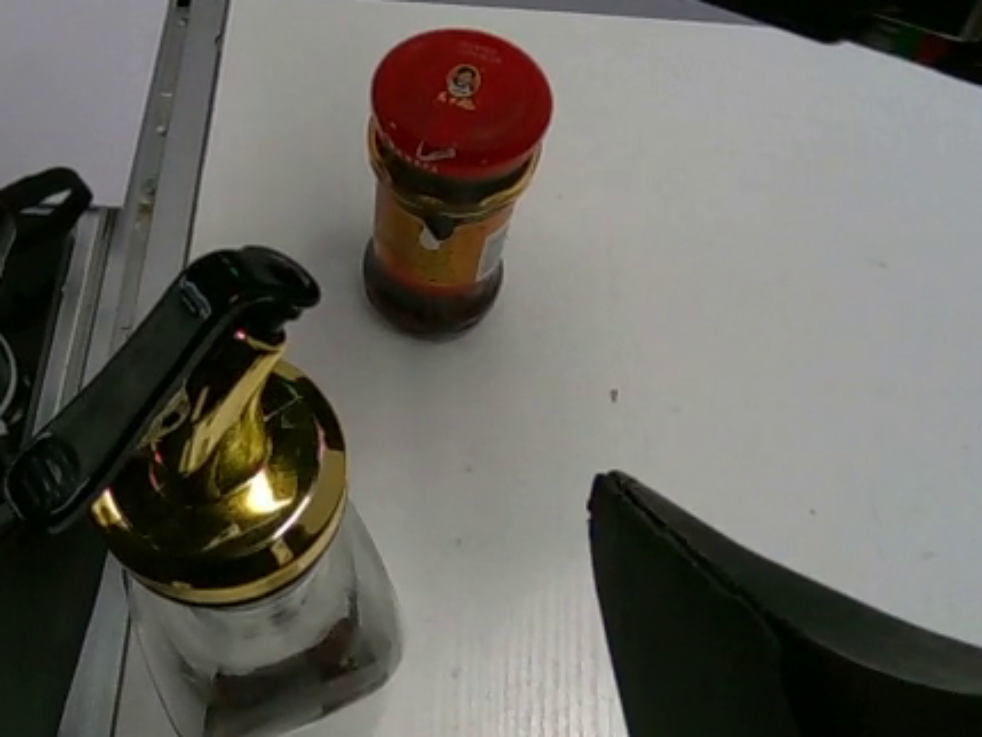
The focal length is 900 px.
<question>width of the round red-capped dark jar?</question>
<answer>5.6 cm, roughly.</answer>
